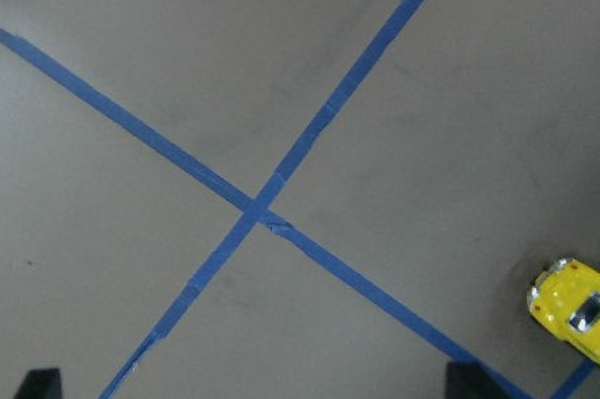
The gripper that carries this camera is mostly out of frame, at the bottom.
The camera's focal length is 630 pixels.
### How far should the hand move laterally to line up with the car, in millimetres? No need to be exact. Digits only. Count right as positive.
+210

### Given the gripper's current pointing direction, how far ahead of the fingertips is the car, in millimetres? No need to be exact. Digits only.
210

